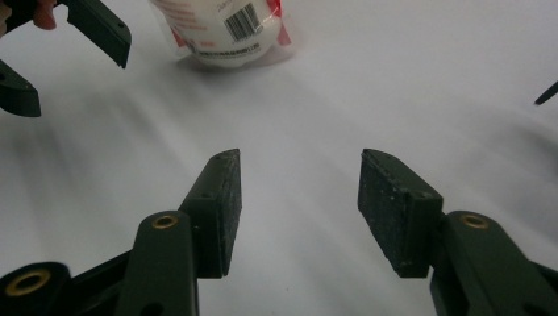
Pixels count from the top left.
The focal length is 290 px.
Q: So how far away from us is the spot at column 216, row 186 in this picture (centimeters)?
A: 7.7 cm.
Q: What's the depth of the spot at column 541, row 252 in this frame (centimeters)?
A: 13.6 cm.
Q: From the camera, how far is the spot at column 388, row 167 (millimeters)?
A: 88 mm.
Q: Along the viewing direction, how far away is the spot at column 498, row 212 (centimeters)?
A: 14.9 cm.
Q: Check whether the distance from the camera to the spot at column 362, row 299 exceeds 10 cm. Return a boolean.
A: True
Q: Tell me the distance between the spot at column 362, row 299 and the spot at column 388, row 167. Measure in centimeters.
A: 8.6 cm.
